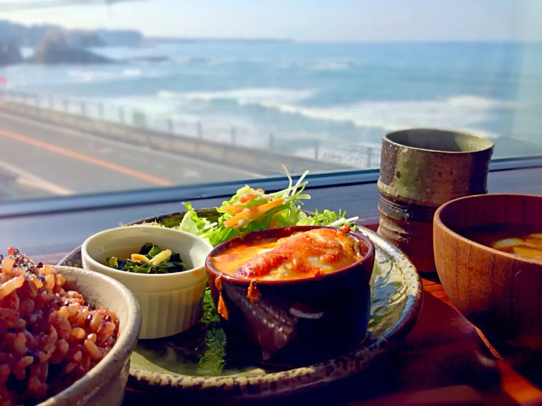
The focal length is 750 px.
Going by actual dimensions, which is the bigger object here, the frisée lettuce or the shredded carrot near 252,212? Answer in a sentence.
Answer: bigger is the frisée lettuce
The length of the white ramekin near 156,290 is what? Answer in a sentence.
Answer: I'd guess 8 cm.
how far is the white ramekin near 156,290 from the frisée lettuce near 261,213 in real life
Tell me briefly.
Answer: About 12 cm.
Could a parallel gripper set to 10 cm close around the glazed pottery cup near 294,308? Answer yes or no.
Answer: yes
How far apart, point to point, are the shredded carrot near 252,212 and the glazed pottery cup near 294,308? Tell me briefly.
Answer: Roughly 16 cm.
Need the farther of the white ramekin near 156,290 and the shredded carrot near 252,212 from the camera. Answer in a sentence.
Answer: The shredded carrot is the farther one.
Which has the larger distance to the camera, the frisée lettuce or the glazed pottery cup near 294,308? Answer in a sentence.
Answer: The farther one is the frisée lettuce.
